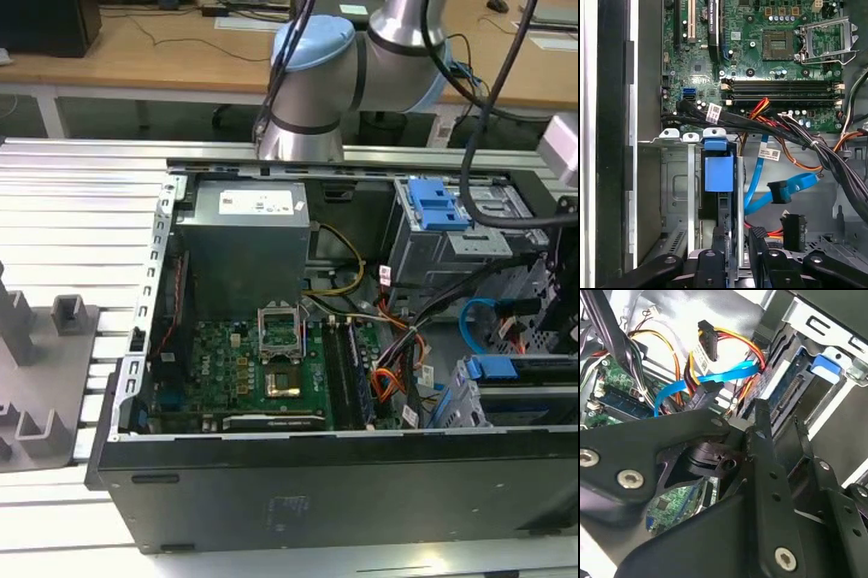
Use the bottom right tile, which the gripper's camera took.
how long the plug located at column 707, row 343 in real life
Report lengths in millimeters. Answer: 23mm.
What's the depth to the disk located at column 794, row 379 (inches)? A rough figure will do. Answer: 7in.
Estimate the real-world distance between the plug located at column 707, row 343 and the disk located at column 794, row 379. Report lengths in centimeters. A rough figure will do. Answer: 6cm.
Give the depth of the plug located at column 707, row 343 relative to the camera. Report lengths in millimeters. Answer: 183mm.
